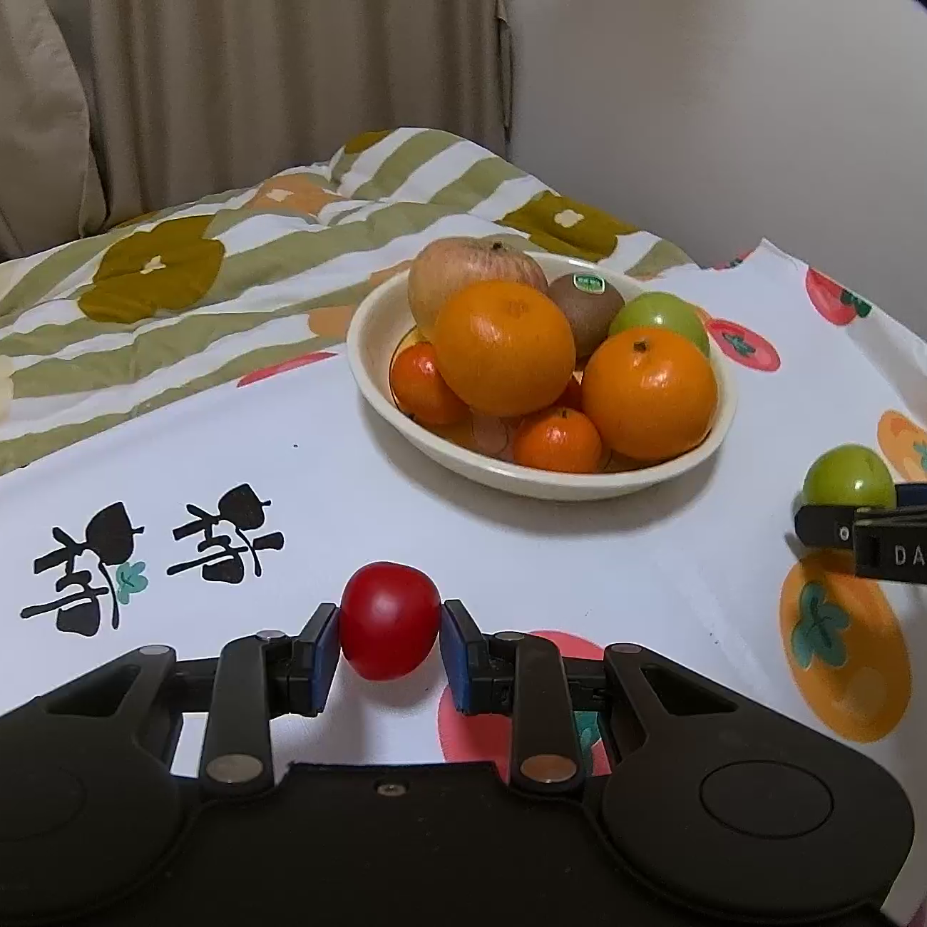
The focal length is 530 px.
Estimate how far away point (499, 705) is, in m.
0.105
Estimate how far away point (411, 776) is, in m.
0.062
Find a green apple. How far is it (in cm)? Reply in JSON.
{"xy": [667, 310], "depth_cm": 22.8}
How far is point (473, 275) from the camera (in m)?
0.232
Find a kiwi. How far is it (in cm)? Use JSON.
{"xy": [587, 301], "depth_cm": 25.6}
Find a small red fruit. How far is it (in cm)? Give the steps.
Pixel: (389, 603)
Endpoints: (386, 679), (392, 563)
Size in the image = √((392 − 386)² + (679 − 563)²) = 116 px
Real size ≈ 3.3 cm
Depth = focal length × real size ÷ size in the image = 530 × 3.3 ÷ 116 = 15.1 cm
